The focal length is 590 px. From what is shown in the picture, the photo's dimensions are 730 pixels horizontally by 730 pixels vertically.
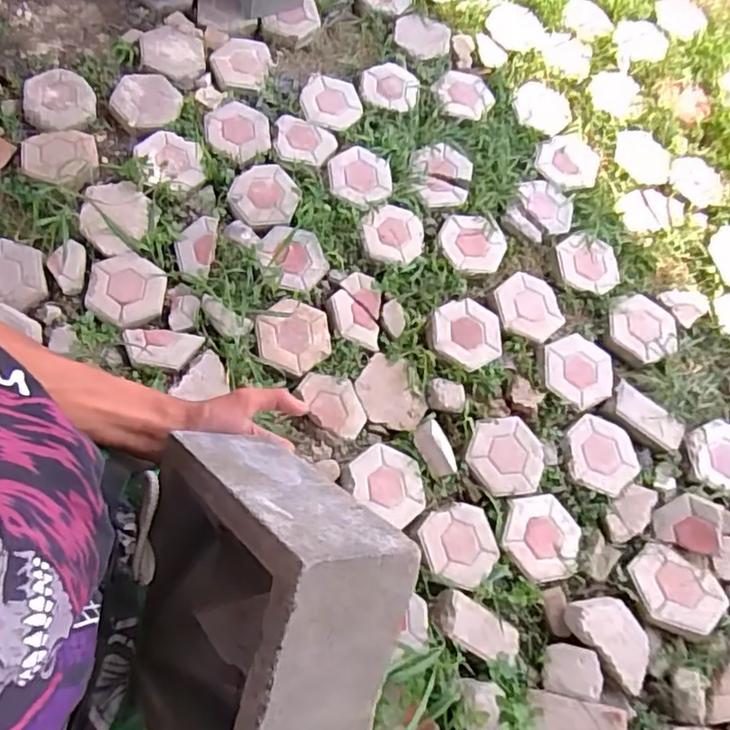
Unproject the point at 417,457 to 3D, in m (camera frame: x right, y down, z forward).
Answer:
(0.115, 0.225, 1.553)

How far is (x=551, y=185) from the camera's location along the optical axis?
1.87 metres

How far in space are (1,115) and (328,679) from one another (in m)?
1.72

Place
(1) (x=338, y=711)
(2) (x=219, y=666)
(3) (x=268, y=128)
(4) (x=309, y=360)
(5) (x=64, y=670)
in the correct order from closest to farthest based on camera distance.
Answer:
(5) (x=64, y=670), (1) (x=338, y=711), (2) (x=219, y=666), (4) (x=309, y=360), (3) (x=268, y=128)

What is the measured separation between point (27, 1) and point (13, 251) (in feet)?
2.71

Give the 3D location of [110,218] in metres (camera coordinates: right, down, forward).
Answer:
(-0.692, -0.397, 1.472)

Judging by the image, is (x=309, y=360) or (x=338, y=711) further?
(x=309, y=360)

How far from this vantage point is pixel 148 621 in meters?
0.46

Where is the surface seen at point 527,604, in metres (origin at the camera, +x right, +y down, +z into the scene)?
(0.362, 0.556, 1.515)

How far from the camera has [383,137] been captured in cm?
180.8

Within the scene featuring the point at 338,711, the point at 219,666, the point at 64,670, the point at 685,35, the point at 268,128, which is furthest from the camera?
the point at 685,35

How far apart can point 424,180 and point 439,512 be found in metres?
0.95

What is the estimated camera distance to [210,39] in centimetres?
172.4

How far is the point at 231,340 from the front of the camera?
1488 mm

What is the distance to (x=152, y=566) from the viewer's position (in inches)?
18.13

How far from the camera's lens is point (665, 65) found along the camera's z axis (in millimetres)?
2085

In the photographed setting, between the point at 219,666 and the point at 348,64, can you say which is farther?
the point at 348,64

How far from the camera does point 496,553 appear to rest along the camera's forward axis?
1.53 meters

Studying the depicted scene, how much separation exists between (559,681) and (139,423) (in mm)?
1337

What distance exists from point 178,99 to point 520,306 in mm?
1166

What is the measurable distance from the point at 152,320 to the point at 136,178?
0.41 meters

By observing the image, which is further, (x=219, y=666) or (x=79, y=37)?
(x=79, y=37)

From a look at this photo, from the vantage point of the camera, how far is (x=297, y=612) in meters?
0.34
